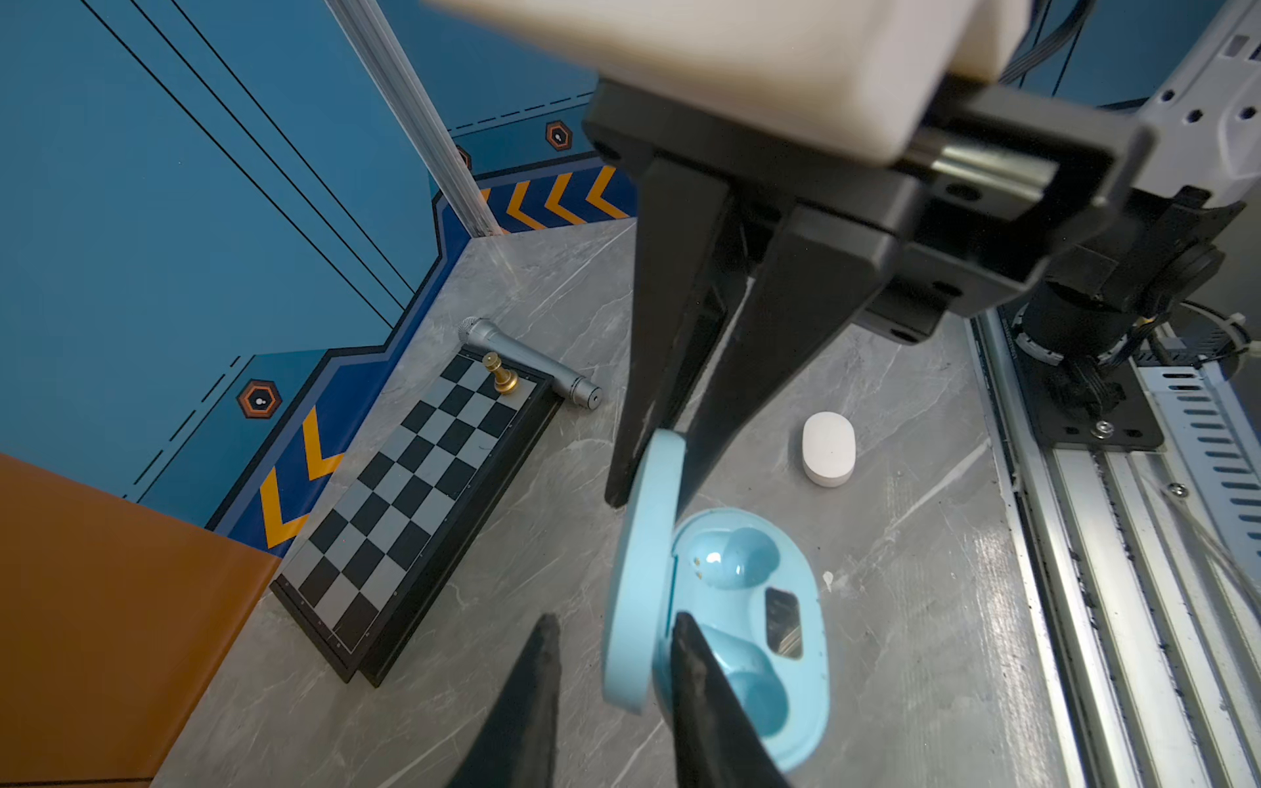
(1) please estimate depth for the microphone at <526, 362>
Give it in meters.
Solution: The microphone at <526, 362> sits about 0.523 m away.
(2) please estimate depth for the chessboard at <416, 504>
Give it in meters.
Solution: The chessboard at <416, 504> sits about 0.454 m away.
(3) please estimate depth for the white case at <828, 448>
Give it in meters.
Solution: The white case at <828, 448> sits about 0.371 m away.
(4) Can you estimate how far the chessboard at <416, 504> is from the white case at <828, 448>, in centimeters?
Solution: It comes to 39.8 cm.
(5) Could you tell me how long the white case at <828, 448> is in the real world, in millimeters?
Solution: Looks like 62 mm.
